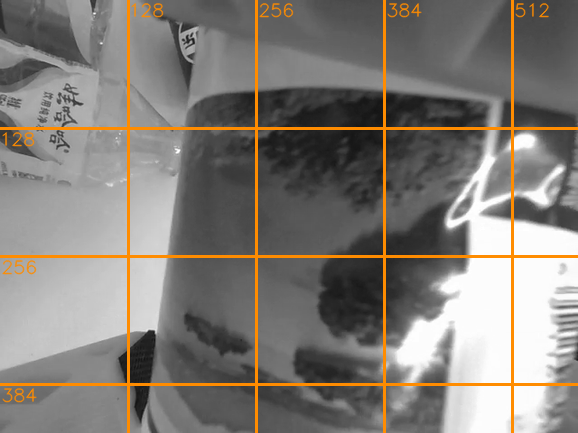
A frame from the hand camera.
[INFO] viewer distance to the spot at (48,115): 16.5 centimeters
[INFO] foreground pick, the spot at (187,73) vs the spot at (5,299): The spot at (5,299)
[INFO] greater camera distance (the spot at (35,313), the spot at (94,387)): The spot at (35,313)
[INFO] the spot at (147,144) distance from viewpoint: 20.2 centimeters
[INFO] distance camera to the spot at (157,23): 29.8 centimeters
